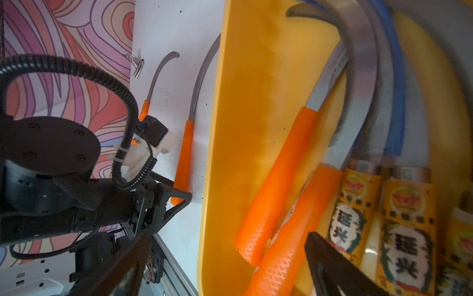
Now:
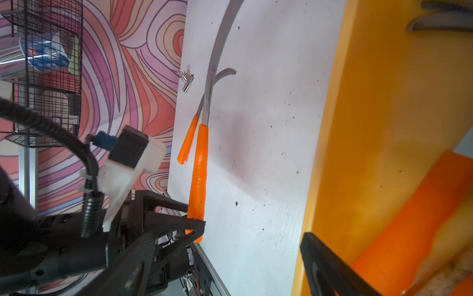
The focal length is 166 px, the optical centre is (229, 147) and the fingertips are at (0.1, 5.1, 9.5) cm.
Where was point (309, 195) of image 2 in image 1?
[209, 144]
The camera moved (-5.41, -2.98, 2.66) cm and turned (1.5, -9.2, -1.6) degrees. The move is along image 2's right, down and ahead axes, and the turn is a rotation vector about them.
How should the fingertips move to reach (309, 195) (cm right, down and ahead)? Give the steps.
In image 1: (209, 144)
Lens distortion: small
Corrected for the turn = (209, 144) rotated by (-1.5, 9.2, 1.6) degrees = (236, 148)
Shift in x = 236 - 309 = -73 px
Pixels from centre = 236 - 229 = 7 px
Depth = (focal length * move right - pixels from centre * move ahead) / shift = (166 * (-5.41) - 7 * 2.66) / (-73) = (-898.06 - 18.62) / (-73) = -916.68 / (-73) = 12.6 cm
Right of the camera ≈ 6.1 cm
Down from the camera ≈ 3.4 cm
From the fingertips = (right, down, depth) - fingertips = (6.1, 3.4, 12.6) - (0.1, 5.1, 9.5) = (6.0, -1.7, 3.1) cm
Between the fingers? no
